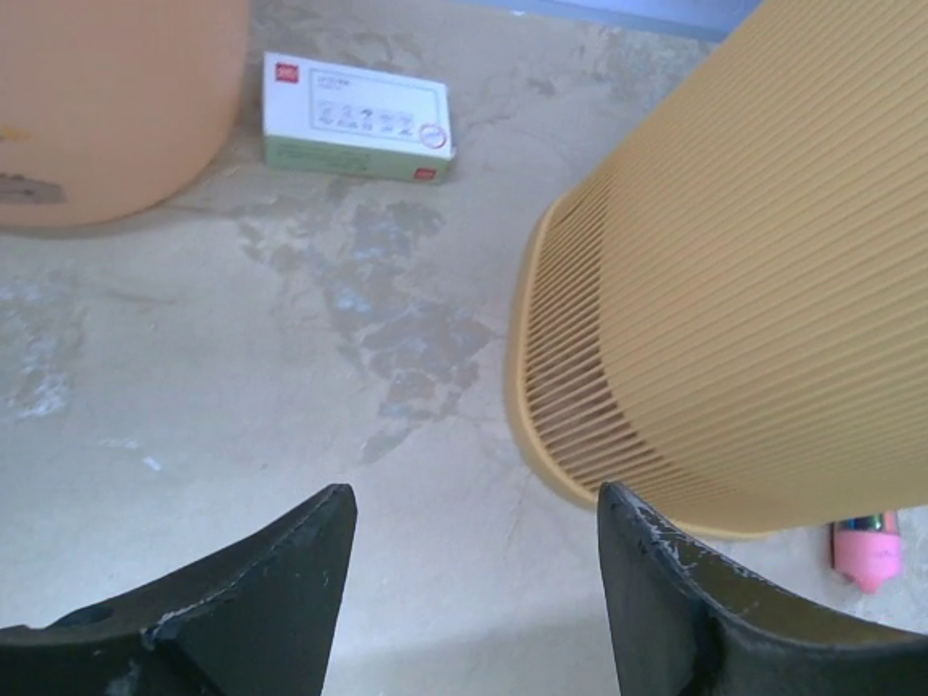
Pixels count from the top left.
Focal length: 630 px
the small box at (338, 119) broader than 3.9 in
no
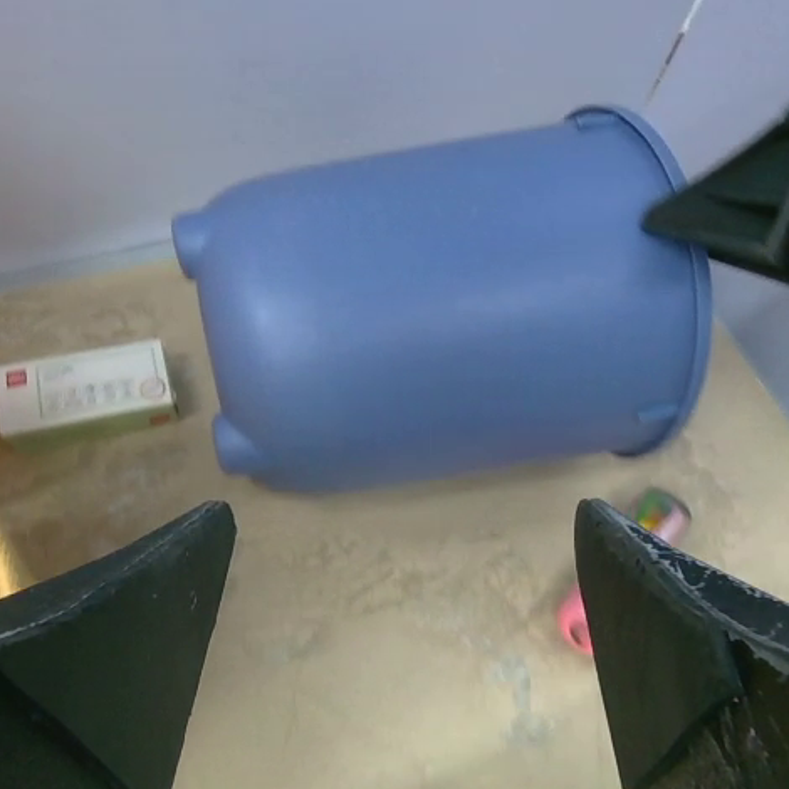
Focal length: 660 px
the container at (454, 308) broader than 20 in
no
